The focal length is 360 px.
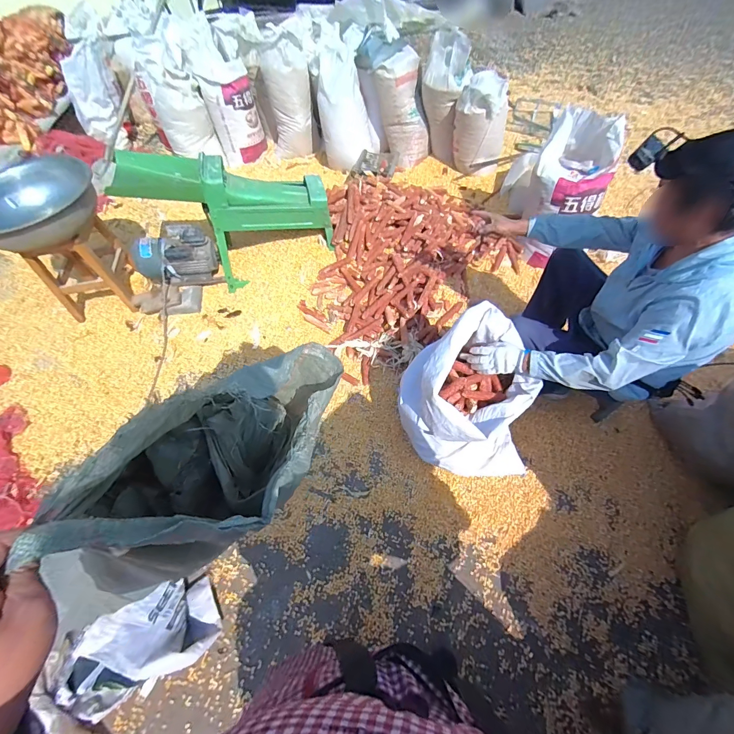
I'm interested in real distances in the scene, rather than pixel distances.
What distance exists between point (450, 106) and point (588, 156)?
41.40 inches

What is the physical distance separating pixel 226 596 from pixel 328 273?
57.60 inches

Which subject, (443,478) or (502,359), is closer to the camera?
(502,359)

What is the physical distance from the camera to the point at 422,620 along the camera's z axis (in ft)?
3.709

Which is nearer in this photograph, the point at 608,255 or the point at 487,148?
the point at 608,255

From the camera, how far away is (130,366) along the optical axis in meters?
1.793

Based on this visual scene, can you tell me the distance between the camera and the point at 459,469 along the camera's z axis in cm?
135.8

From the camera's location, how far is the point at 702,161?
0.786 metres

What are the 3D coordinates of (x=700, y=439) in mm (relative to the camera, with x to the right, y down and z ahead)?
(1180, 258, 1263)

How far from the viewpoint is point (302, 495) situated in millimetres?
1358

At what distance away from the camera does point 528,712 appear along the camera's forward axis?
1.015 metres

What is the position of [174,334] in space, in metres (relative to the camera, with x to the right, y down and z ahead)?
(-0.998, -0.167, 1.845)

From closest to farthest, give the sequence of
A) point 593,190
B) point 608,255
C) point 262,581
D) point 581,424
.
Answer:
point 262,581 → point 581,424 → point 593,190 → point 608,255

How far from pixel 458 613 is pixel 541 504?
1.562 ft

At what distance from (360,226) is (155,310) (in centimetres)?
117.5

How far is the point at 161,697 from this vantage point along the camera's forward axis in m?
1.072

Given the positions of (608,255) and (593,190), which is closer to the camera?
(593,190)

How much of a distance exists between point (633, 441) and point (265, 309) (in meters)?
1.771

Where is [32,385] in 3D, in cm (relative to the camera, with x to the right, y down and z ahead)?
(-163.7, 8.8, 174.3)

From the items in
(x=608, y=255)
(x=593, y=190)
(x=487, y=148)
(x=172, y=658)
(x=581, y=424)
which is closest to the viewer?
(x=172, y=658)

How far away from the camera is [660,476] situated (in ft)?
4.422

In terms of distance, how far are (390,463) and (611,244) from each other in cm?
109.4

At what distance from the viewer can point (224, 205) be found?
1.624 meters
